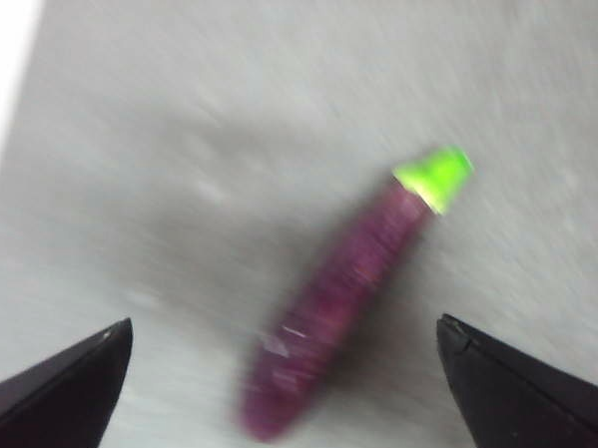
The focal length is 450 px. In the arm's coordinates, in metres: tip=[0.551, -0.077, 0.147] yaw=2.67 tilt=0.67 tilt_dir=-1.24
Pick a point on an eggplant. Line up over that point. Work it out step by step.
Eggplant: pixel (343, 289)
Going straight down, the gripper lands at: (405, 307)
Gap right in the picture ≈ -0.021 m
Gap up in the picture ≈ 0.011 m
Picture right, in the arm's axes = (cos(yaw), sin(yaw)) = (cos(2.67), sin(2.67)) = (-0.891, 0.454)
Picture up, in the arm's axes = (-sin(yaw), cos(yaw)) = (-0.454, -0.891)
Move = gap right * picture right + gap up * picture up = -0.021 * (-0.891, 0.454) + 0.011 * (-0.454, -0.891) = (0.014, -0.019) m
Goal = tip + move = (0.551, -0.077) + (0.014, -0.019) = (0.565, -0.096) m
Length of the move = sqrt(0.014^2 + (-0.019)^2) = 0.024 m
Already lined up (within 0.02 m)? 0.024 >= 0.02, so no
